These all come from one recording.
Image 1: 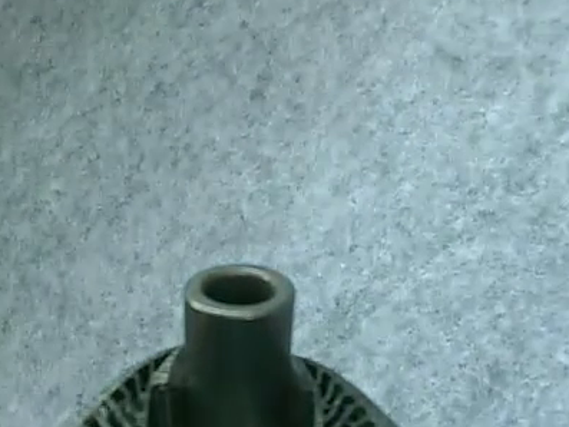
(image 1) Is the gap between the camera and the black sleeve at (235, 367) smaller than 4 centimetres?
nope
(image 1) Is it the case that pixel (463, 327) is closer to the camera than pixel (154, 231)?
yep
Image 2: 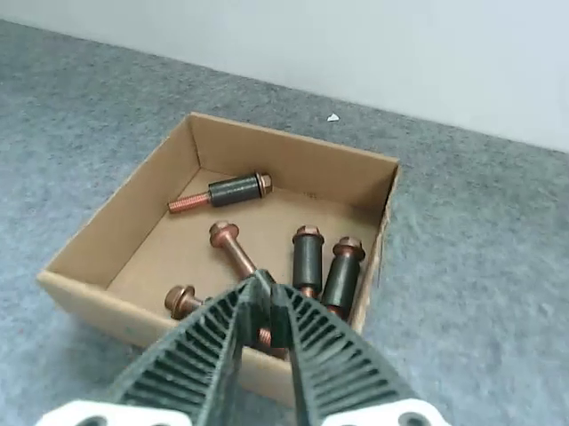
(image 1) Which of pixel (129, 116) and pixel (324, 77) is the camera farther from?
pixel (129, 116)
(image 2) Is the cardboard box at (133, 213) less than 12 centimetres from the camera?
nope
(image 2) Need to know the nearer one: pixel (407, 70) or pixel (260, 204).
pixel (260, 204)
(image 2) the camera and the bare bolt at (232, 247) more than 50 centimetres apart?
nope
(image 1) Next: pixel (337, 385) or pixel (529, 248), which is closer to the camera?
pixel (337, 385)
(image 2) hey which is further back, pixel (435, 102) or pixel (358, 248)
pixel (435, 102)
